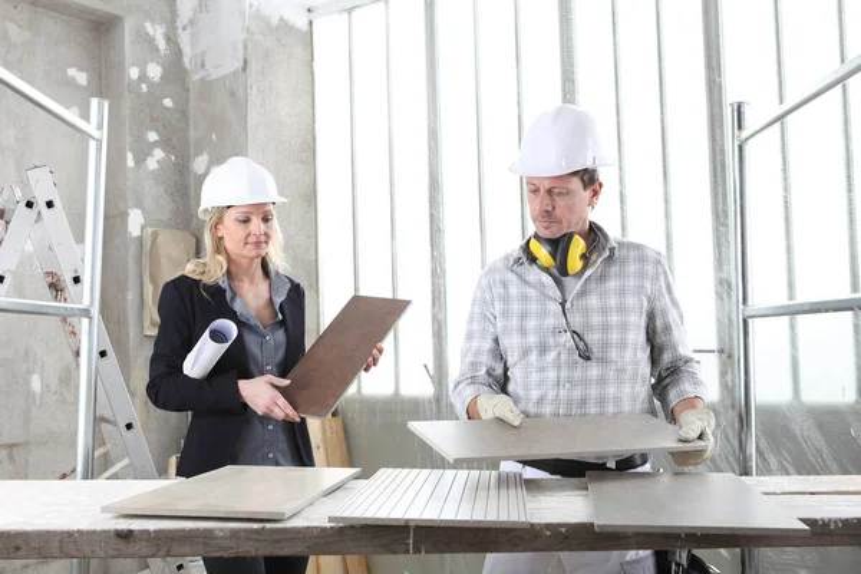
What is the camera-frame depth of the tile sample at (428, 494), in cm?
132.8
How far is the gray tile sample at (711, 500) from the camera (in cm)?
126.0
